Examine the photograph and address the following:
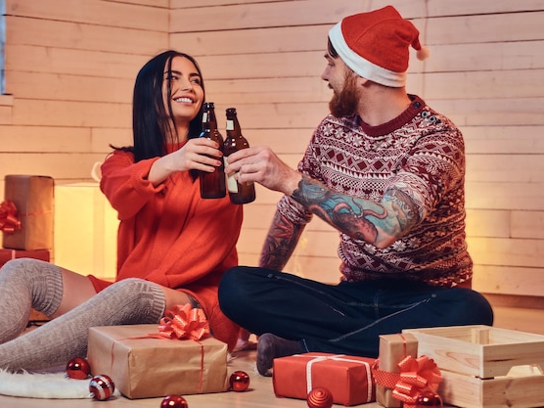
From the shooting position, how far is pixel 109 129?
4.65 metres

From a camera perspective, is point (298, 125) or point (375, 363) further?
point (298, 125)

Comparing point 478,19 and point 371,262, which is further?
point 478,19

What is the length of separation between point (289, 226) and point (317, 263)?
1.63m

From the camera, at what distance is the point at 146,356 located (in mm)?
2259

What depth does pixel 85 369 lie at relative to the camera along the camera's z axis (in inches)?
94.9

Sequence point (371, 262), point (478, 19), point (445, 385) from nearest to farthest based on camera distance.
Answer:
point (445, 385) < point (371, 262) < point (478, 19)

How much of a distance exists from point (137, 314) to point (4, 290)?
35cm

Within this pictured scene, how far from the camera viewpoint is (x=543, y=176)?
403cm

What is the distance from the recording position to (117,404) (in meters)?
2.22

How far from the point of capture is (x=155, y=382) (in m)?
2.29

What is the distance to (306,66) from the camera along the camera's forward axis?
14.8 ft

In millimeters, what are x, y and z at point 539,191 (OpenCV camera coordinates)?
(1115, -53, 4045)

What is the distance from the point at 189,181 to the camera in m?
2.90

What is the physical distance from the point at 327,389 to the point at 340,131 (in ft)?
2.77

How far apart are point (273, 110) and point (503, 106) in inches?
42.8

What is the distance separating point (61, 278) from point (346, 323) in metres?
0.80

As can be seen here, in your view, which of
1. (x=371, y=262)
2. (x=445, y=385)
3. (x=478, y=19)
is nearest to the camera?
(x=445, y=385)

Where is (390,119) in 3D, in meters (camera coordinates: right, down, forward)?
(0.33, -0.23, 2.67)

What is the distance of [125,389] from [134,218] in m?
0.75

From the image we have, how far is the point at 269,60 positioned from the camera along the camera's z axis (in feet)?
15.1

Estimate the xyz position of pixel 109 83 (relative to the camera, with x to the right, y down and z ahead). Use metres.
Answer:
(-0.78, -0.57, 4.62)
